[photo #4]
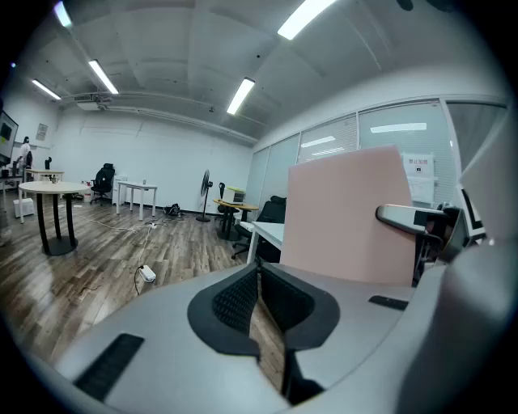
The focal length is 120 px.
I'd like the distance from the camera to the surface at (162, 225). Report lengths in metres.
2.15 metres
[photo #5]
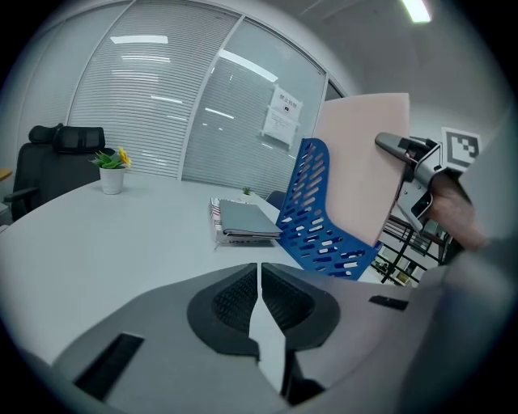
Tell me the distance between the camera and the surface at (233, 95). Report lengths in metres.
0.69 metres
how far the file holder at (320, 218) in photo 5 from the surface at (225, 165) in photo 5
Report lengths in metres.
0.79 metres
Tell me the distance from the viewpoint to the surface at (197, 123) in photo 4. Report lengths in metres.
2.74 metres
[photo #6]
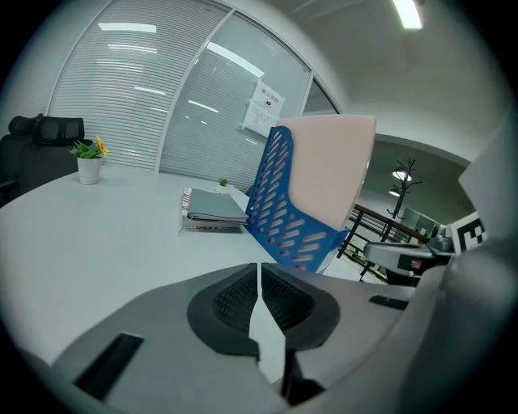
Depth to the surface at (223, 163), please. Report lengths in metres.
0.90 metres
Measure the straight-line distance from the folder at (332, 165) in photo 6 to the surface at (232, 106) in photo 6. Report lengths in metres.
0.94 metres
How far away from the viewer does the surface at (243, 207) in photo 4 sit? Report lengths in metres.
2.09 metres
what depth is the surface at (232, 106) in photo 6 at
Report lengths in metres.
0.76 metres
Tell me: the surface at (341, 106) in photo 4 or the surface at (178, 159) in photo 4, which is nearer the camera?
the surface at (341, 106) in photo 4
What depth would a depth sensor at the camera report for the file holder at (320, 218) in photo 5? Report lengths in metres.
0.24 metres
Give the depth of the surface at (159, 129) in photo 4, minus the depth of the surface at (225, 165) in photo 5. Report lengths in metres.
1.62 metres
